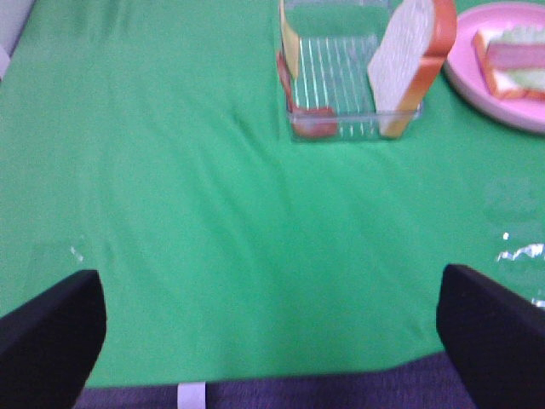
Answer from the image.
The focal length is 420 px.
The distance from the gripper fingertips to the plate near x=524, y=114 is what?
1) 40.9 cm
2) 62.5 cm
1)
